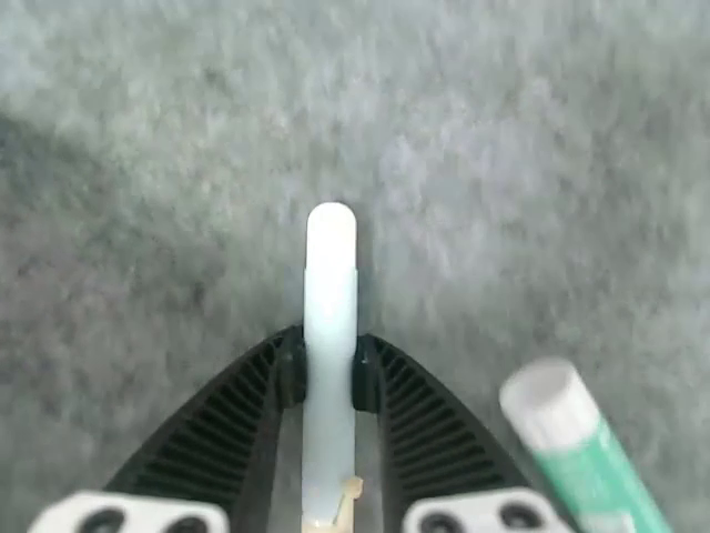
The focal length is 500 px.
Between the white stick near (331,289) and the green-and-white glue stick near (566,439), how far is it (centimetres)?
I get 6.4cm.
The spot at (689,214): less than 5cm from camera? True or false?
false
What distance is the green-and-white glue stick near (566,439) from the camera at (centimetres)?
Estimated at 11.5cm.
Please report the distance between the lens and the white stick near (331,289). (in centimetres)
About 11.5cm.
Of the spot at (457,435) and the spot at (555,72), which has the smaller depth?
The spot at (457,435) is nearer.
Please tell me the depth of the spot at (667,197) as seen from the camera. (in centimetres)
12.8cm or so.
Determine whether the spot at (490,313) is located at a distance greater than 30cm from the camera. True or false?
false
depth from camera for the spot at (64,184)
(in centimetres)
Its depth is about 11.3cm.
